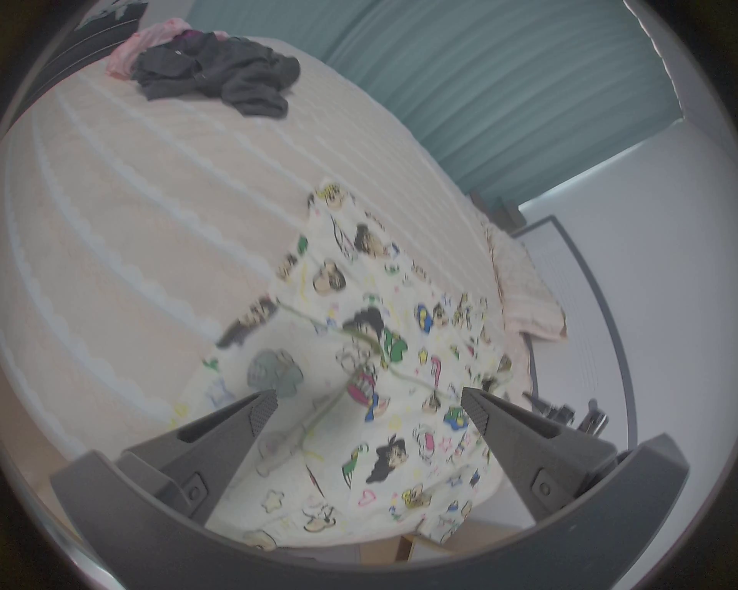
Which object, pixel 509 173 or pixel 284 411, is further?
pixel 509 173

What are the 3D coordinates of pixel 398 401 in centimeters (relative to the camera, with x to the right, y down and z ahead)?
(3.5, 12.6, 21.8)

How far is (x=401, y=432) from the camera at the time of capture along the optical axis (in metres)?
0.20

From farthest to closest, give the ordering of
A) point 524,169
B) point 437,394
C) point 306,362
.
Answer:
point 524,169
point 437,394
point 306,362

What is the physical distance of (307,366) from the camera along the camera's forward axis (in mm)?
167

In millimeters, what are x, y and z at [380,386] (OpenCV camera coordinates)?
(14, 101, 208)

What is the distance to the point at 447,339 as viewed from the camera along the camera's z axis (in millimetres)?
334

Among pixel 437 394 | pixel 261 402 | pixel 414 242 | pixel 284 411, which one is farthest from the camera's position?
pixel 414 242

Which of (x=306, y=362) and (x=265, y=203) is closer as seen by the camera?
(x=306, y=362)

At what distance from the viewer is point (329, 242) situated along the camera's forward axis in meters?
0.24

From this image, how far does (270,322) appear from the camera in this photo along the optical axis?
0.534 ft

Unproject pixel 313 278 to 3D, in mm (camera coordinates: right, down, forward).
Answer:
(-57, -18, 202)

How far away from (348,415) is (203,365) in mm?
136

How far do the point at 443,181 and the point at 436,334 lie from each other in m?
0.82

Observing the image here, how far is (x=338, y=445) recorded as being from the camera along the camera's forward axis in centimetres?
15.7

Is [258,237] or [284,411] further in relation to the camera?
[258,237]

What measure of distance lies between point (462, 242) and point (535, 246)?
86.7cm

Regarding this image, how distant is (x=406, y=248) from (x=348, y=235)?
13.6cm

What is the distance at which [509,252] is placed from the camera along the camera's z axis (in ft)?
2.77

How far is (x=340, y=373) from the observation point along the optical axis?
183 millimetres

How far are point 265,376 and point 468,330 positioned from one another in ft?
1.28

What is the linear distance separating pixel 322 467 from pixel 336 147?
0.51 m

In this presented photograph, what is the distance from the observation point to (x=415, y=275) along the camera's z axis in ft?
1.08
